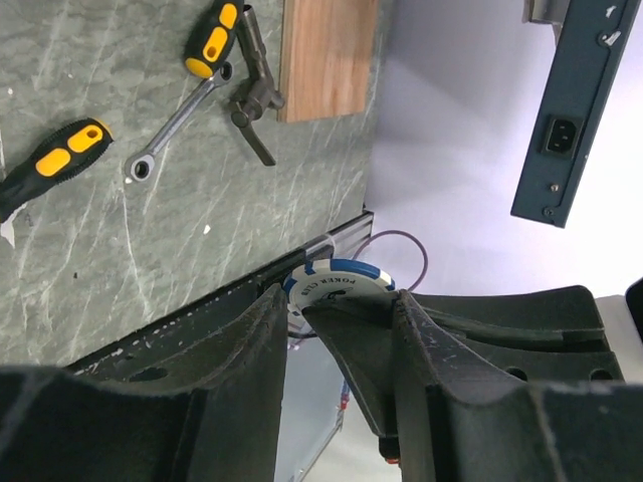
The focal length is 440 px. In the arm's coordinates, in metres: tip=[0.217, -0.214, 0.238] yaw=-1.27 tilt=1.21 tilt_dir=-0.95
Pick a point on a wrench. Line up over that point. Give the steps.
Wrench: pixel (142, 161)
Going straight down, the gripper lands at: (343, 294)
Error right in the picture ≈ 0.116 m (as if seen from straight overhead; perspective puts the point's pixel left of the landing spot)
Error up in the picture ≈ -0.033 m (as if seen from straight overhead; perspective puts the point's pixel above the landing spot)
Picture right, in the arm's axes = (cos(yaw), sin(yaw)) = (cos(-1.27), sin(-1.27)) = (0.296, -0.955)
Picture up, in the arm's axes = (-sin(yaw), cos(yaw)) = (0.955, 0.296)
Move = error right × picture right + error up × picture up = 0.116 × (0.296, -0.955) + (-0.033) × (0.955, 0.296) = (0.003, -0.121) m
Goal = tip + move = (0.217, -0.214) + (0.003, -0.121) = (0.220, -0.335) m
Distance to move = √(0.003² + (-0.121)²) = 0.121 m
Lined up before moving (within 0.02 m)? 0.121 ≥ 0.02, so no
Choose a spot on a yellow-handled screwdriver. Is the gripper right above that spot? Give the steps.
Yellow-handled screwdriver: pixel (210, 42)
Going straight down, the gripper lands at: (343, 294)
Error right in the picture ≈ 0.185 m (as if seen from straight overhead; perspective puts the point's pixel left of the landing spot)
Error up in the picture ≈ 0.041 m
Picture right, in the arm's axes = (cos(yaw), sin(yaw)) = (cos(-1.27), sin(-1.27)) = (0.296, -0.955)
Picture up, in the arm's axes = (-sin(yaw), cos(yaw)) = (0.955, 0.296)
Move = error right × picture right + error up × picture up = 0.185 × (0.296, -0.955) + 0.041 × (0.955, 0.296) = (0.094, -0.165) m
Goal = tip + move = (0.217, -0.214) + (0.094, -0.165) = (0.311, -0.379) m
Distance to move = √(0.094² + (-0.165)²) = 0.190 m
Lined up (within 0.02 m)? 0.190 ≥ 0.02, so no
